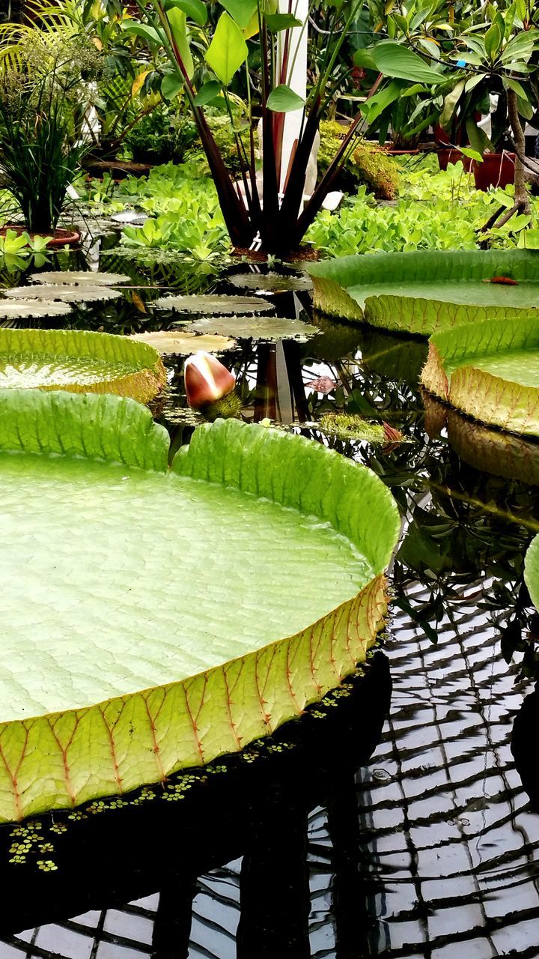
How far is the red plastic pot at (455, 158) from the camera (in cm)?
891.4
